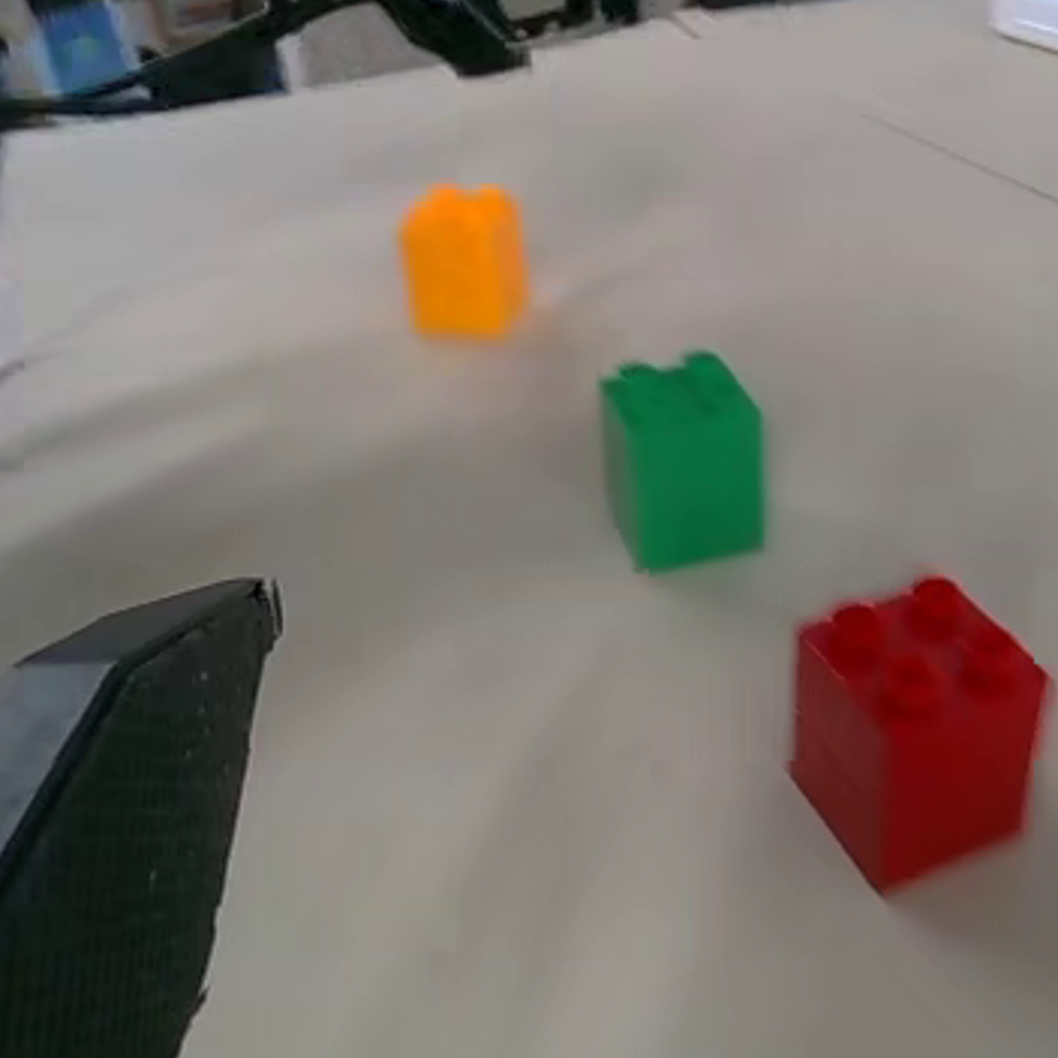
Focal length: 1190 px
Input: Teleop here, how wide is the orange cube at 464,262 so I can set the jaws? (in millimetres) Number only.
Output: 40
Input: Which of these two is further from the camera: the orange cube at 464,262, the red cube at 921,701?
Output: orange cube
